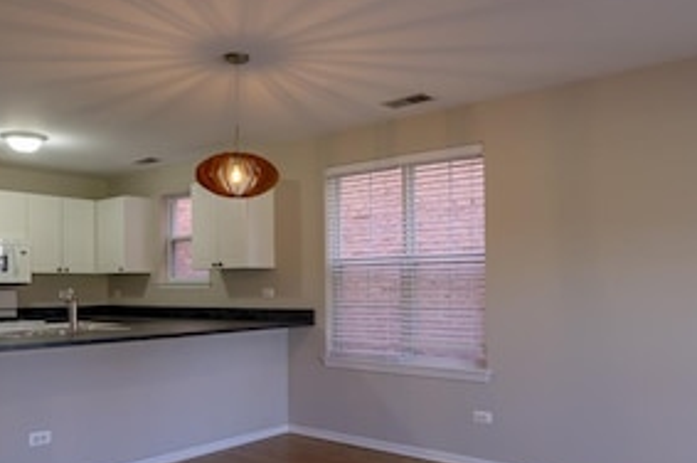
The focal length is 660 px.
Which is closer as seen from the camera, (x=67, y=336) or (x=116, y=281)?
(x=67, y=336)

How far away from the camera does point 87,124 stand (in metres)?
5.23

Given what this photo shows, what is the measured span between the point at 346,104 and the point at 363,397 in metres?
2.32

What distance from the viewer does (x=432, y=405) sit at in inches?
195

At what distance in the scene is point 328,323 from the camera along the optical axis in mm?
5605

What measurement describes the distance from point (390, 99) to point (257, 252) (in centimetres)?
192

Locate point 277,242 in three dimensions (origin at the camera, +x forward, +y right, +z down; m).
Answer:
(6.01, -0.67, 0.13)

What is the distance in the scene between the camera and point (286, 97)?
465 centimetres

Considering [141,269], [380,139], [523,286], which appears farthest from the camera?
[141,269]

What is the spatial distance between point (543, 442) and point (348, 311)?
189 centimetres

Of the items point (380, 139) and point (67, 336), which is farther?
point (380, 139)

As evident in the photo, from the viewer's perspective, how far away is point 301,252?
585cm

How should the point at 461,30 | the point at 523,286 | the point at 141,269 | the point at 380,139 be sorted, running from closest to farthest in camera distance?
the point at 461,30 → the point at 523,286 → the point at 380,139 → the point at 141,269

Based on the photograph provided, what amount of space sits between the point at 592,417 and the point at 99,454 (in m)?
3.28

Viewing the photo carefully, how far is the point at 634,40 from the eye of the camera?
380 cm

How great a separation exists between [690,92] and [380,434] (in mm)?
3183

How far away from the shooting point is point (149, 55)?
3.74 metres

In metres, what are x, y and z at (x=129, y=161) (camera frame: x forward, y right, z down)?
(6.75, -2.27, -0.68)

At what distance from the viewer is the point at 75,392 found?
4151 millimetres

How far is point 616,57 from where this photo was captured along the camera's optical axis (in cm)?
407

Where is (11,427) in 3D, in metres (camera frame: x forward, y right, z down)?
(3.80, -2.08, 1.21)

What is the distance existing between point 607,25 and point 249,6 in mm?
1801

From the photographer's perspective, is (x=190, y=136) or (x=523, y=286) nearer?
(x=523, y=286)
